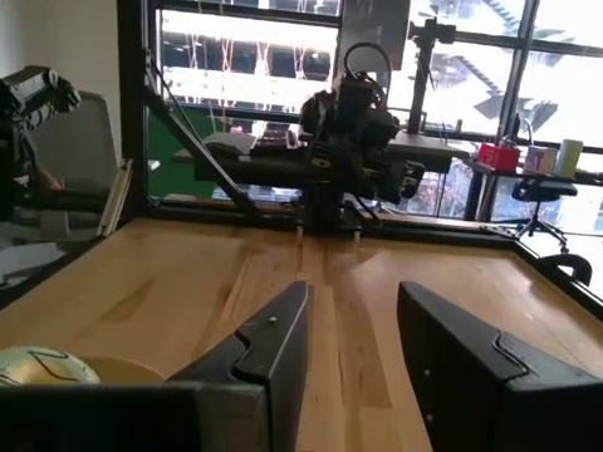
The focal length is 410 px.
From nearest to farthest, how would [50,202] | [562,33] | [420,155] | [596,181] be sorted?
[50,202]
[420,155]
[596,181]
[562,33]

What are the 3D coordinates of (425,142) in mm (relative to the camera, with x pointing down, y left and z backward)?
(-239, -355, -1148)

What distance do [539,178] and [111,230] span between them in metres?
2.280

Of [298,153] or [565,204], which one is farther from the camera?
[565,204]

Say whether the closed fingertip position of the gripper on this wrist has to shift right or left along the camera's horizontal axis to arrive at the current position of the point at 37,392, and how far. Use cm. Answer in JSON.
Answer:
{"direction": "left", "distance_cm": 3.9}

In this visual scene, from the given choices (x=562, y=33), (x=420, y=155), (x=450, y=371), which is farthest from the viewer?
(x=562, y=33)

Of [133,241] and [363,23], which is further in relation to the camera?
[363,23]

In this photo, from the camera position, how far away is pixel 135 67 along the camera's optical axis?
2.209 feet

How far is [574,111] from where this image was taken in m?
3.250

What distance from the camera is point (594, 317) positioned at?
1.675 ft

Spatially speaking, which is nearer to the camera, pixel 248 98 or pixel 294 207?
pixel 294 207

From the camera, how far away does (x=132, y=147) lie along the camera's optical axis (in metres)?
0.713

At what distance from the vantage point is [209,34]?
319.3cm

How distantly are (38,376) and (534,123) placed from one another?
12.515 ft

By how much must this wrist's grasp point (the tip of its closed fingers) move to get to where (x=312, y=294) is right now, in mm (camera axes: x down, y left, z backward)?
(71, 1, -431)

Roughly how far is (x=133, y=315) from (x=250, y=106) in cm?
308.5

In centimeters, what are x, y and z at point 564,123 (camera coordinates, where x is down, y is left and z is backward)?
(-86.0, -220.9, -328.2)

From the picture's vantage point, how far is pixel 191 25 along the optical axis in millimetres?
3177

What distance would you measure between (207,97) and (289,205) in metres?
2.761

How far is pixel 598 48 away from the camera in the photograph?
3.108 metres

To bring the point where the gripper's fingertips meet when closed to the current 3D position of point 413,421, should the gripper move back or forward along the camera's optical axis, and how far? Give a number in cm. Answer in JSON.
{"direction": "forward", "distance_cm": 21.2}

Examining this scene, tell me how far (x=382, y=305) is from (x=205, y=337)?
0.716 feet

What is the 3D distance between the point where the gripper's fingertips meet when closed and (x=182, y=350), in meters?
0.326

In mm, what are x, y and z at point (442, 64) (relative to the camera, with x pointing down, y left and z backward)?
(-1304, -1144, -3225)

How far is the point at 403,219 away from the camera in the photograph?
0.821m

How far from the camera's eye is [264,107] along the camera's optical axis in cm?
333.1

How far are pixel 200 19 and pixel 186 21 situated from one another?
4.25 inches
